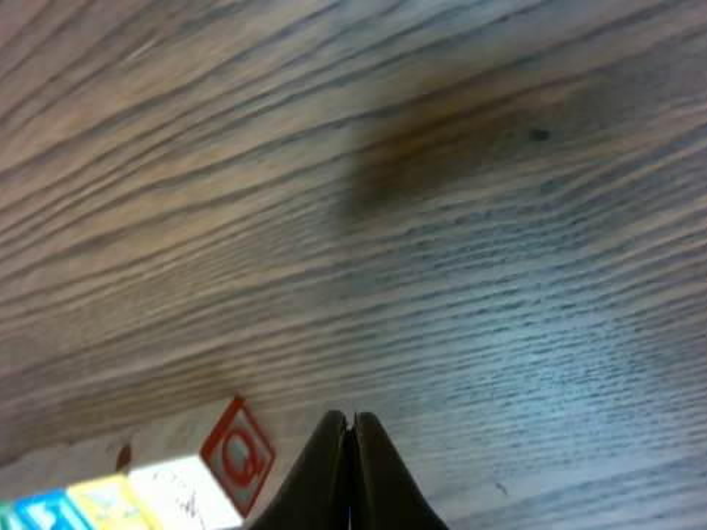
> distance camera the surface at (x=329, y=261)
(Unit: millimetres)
139 millimetres.
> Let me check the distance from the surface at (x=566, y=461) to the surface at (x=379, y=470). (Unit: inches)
4.2 inches.
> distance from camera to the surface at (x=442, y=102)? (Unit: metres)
0.116 metres.
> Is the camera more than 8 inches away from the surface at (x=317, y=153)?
No.
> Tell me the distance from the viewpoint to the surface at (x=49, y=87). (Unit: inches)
5.4 inches.
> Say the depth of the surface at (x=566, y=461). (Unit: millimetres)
148 millimetres.
